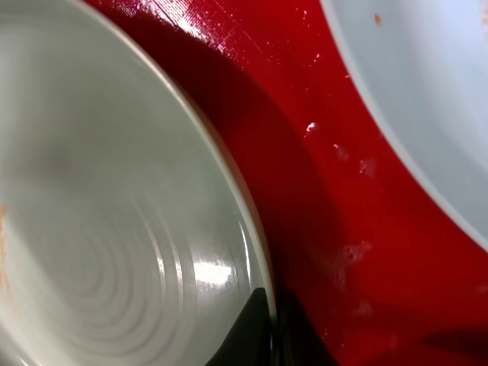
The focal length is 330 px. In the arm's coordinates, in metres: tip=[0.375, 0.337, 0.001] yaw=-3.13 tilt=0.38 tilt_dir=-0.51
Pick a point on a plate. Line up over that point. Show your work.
Plate: at (110, 262)
Where the gripper would land: (277, 295)
Offset right in the picture ~ -0.063 m
Offset up in the picture ~ -0.001 m
Picture right, in the arm's axes = (cos(yaw), sin(yaw)) = (cos(-3.13), sin(-3.13)) = (-1.000, -0.012)
Picture up, in the arm's axes = (-sin(yaw), cos(yaw)) = (0.012, -1.000)
Move = offset right * picture right + offset up * picture up = -0.063 * (-1.000, -0.012) + (-0.001) * (0.012, -1.000) = (0.063, 0.002) m
New position = tip + move = (0.375, 0.337) + (0.063, 0.002) = (0.438, 0.339) m
Length of the move = sqrt(0.063**2 + 0.002**2) = 0.063 m
Lined up to begin with (within 0.02 m)? 0.063 >= 0.02, so no
